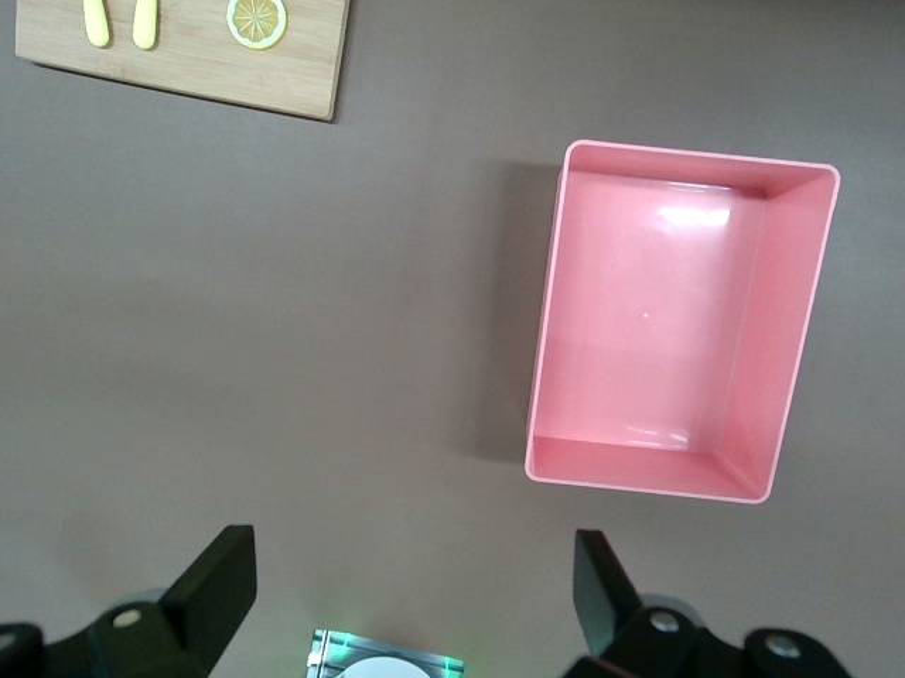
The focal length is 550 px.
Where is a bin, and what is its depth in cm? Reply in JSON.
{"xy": [679, 318], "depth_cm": 59.9}
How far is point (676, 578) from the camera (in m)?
0.659
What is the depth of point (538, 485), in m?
0.644
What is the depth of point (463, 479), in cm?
64.8
